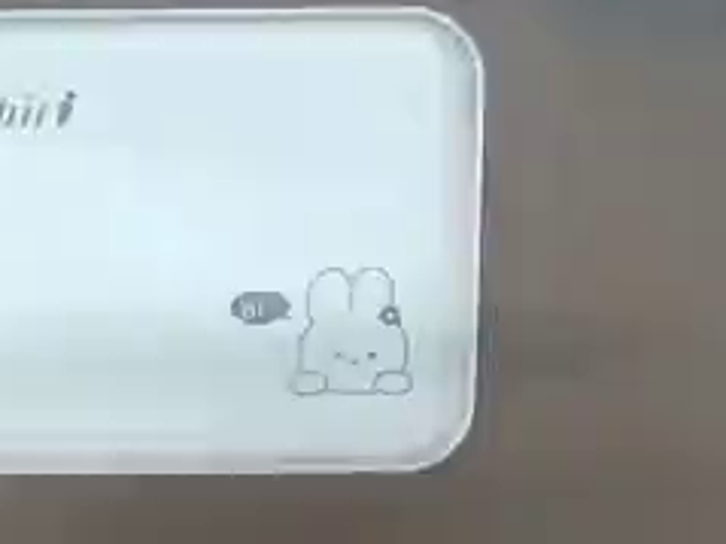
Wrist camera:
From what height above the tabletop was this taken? approximately 0.565 m
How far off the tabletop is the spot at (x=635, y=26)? approximately 0.000 m
